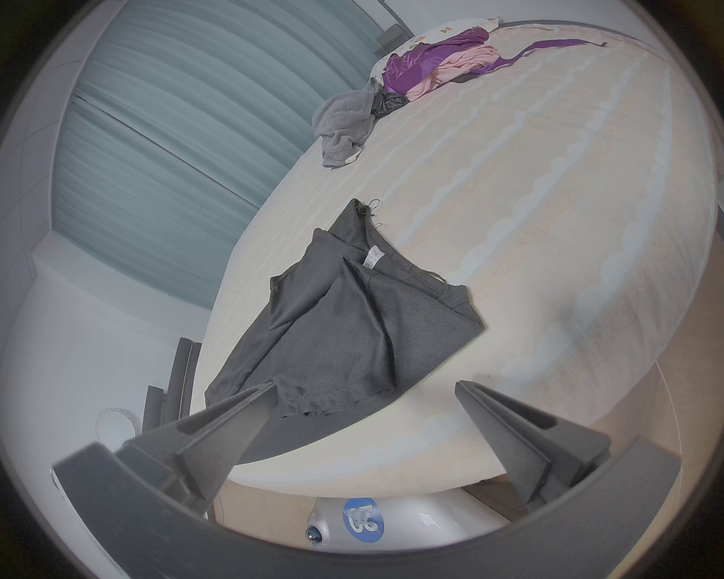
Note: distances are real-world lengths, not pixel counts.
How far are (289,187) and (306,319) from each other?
0.748 m

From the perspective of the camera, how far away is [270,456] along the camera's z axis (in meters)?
0.176

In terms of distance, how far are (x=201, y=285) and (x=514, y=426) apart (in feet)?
8.732

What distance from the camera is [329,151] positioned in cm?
36.2

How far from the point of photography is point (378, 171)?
0.909 ft

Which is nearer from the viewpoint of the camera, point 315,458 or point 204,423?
point 204,423

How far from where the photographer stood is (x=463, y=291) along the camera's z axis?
120 mm

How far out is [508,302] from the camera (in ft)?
0.335

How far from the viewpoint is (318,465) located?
0.137 m

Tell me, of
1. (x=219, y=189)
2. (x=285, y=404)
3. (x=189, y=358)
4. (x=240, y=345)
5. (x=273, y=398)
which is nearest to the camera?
(x=273, y=398)

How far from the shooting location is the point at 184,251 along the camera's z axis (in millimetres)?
1534

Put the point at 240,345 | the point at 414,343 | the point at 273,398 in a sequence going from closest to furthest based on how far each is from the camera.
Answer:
the point at 273,398 → the point at 414,343 → the point at 240,345

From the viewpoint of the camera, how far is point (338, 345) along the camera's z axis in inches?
6.61

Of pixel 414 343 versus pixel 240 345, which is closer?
pixel 414 343

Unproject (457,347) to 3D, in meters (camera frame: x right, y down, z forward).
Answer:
(0.058, 0.035, 0.107)

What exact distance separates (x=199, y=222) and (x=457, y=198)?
2.056m

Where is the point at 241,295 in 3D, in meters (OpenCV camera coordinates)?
(-0.369, 0.020, 0.541)

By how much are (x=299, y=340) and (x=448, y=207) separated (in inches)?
8.43

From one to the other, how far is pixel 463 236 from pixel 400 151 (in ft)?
0.686

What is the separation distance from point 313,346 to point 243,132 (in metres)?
1.671

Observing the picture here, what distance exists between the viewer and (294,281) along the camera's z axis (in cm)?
28.3

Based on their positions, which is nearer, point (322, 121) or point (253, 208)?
point (322, 121)

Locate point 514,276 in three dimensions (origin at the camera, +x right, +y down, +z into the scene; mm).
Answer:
(97, -8, 104)
